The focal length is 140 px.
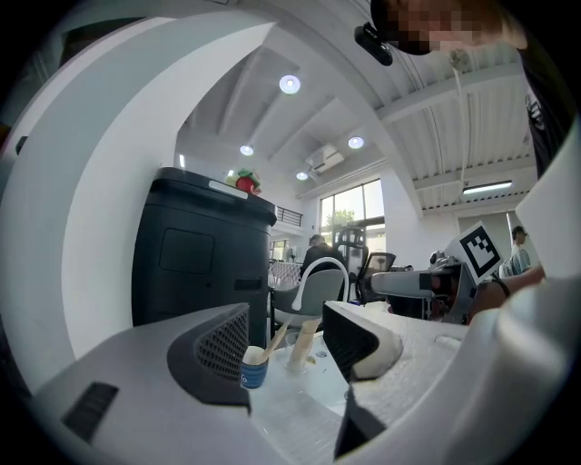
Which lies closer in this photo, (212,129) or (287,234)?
(212,129)

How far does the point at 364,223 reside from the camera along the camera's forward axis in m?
5.230

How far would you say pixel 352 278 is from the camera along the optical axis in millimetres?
1246

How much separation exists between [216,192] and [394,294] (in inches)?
18.59

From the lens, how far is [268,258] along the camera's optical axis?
0.585 meters

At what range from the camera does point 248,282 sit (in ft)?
1.580

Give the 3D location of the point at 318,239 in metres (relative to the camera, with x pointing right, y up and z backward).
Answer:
(0.381, -0.069, -1.767)

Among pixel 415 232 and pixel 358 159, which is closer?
pixel 415 232

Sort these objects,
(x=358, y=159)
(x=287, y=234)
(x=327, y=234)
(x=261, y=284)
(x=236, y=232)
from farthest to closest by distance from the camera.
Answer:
(x=287, y=234)
(x=327, y=234)
(x=358, y=159)
(x=261, y=284)
(x=236, y=232)

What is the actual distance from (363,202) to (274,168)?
430.5 cm

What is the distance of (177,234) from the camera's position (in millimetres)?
344

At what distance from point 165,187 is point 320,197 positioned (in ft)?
23.167

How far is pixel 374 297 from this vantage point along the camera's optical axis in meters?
1.383

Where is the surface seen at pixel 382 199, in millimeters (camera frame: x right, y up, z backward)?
(3487, 1297, -4453)

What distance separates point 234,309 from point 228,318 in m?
0.012

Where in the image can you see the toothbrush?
(275, 341)

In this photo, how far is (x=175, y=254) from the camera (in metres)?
0.334

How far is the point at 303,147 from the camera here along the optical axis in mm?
5128
